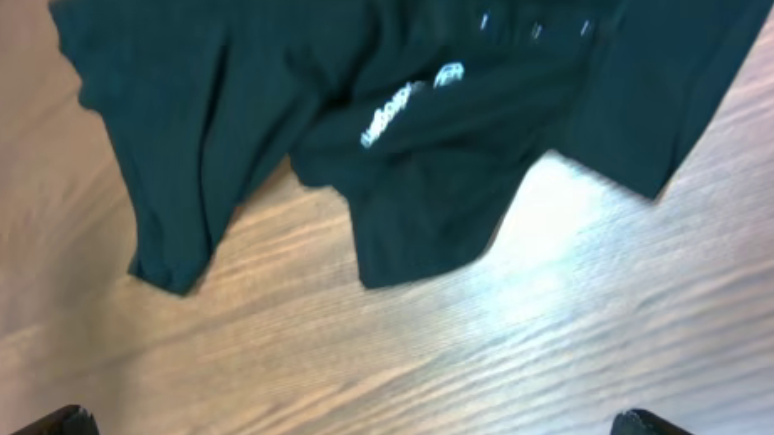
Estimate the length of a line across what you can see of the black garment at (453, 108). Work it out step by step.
True span: about 52.1 cm
Edges: (102, 118), (718, 102)
Span in the image = sqrt((718 - 102)^2 + (118 - 102)^2) = 616 px
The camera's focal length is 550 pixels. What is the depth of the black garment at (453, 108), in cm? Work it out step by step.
Distance from the camera = focal length * true span / span in the image = 550 * 52.1 / 616 = 46.5 cm
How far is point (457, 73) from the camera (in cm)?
38.4
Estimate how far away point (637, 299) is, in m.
0.355
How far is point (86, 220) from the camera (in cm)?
58.1
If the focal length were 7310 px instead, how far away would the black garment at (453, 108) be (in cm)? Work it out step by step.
Distance from the camera = focal length * true span / span in the image = 7310 * 52.1 / 616 = 618.3 cm
